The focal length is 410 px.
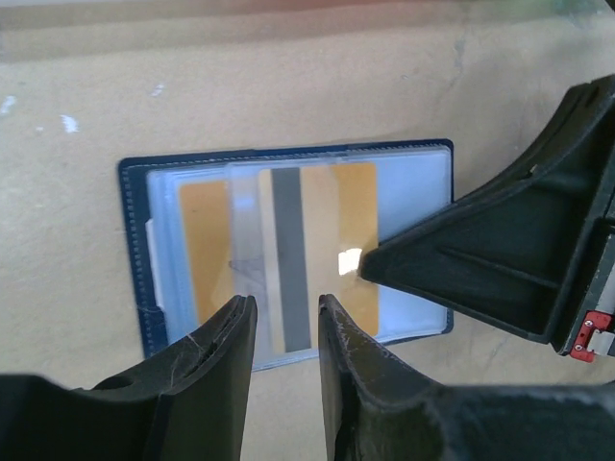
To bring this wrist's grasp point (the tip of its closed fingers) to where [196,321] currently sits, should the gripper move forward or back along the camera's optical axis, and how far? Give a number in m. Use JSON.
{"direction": "forward", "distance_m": 0.035}

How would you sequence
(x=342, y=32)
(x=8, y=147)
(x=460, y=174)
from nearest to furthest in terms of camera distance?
(x=8, y=147)
(x=342, y=32)
(x=460, y=174)

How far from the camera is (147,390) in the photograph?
0.065 metres

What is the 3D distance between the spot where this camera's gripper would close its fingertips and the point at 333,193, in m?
0.062

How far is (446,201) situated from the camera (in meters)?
0.211

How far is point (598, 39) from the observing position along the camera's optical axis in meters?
0.241

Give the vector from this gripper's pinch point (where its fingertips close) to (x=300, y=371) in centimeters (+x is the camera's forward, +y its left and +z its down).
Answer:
(6.2, -0.4, 4.5)

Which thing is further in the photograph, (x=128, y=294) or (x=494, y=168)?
(x=494, y=168)

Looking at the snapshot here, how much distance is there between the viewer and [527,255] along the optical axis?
0.164 meters

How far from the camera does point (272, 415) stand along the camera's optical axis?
20.8 cm

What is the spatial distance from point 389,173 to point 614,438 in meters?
0.174

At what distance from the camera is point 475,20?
0.214 metres

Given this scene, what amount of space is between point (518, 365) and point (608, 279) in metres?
0.136

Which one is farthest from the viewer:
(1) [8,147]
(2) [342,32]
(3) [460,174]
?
(3) [460,174]

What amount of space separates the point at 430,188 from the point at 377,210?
0.033 metres

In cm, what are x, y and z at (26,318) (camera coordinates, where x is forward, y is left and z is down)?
(16.7, 11.5, 3.6)

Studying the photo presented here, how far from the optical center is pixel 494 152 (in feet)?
0.750

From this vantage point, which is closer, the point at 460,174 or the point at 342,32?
the point at 342,32

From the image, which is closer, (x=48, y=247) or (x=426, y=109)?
(x=48, y=247)

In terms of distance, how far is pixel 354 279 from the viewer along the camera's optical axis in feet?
0.648

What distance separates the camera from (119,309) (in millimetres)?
178

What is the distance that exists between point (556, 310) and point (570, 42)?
169 millimetres

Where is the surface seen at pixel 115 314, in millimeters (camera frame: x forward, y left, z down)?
(177, 83, 36)

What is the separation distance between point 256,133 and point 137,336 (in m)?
0.105

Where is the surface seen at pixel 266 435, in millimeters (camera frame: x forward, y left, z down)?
(208, 21, 104)

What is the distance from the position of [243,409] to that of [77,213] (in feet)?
0.354

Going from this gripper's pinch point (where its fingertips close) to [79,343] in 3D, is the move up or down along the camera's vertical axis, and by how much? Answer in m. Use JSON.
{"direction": "down", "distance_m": 0.022}
